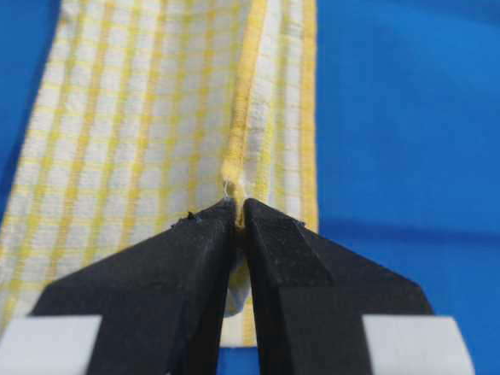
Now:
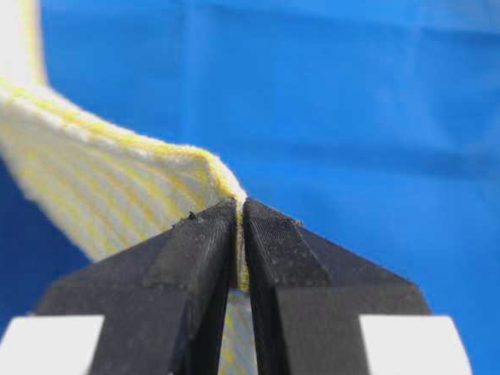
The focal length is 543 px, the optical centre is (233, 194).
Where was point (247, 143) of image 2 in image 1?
out of view
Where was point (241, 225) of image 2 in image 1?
moved
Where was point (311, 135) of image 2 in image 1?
out of view
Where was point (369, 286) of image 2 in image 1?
on the gripper
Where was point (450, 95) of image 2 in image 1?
out of view
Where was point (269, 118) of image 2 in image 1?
out of view
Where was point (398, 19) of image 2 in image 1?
out of view
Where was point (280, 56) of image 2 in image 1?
out of view
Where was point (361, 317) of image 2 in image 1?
on the gripper
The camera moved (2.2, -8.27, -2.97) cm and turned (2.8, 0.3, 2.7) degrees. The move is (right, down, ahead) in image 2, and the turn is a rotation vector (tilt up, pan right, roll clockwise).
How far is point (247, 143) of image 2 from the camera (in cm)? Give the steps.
In image 1: out of view, so can't triangulate
Depth by eye ≈ 34.9 cm
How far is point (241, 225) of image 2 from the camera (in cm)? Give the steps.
In image 1: it moved, so can't triangulate
Depth by eye ≈ 15.5 cm
